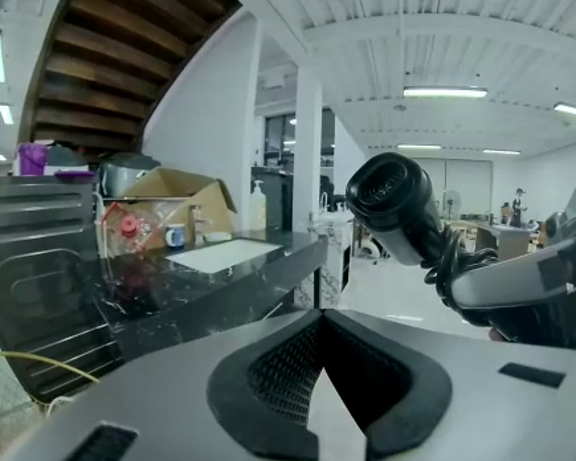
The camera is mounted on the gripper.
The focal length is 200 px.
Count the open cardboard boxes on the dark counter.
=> There is one open cardboard box.
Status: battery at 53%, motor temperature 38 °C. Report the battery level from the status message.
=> Battery at 53%
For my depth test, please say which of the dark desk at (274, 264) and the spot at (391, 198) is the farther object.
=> dark desk
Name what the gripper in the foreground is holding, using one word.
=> Nothing
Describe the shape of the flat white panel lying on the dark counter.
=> It is rectangular.
